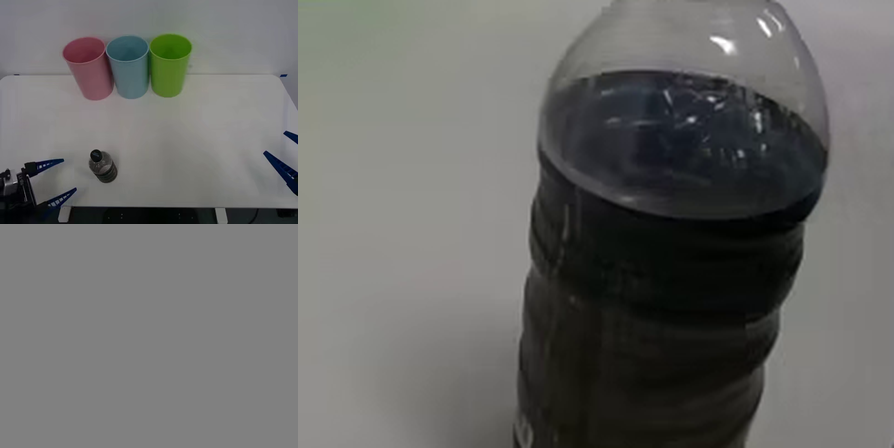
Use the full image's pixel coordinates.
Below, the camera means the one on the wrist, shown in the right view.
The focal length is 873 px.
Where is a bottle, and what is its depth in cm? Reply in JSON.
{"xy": [671, 247], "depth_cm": 18.6}
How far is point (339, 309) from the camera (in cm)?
32.3
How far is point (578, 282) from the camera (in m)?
0.202
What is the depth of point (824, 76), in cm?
52.1
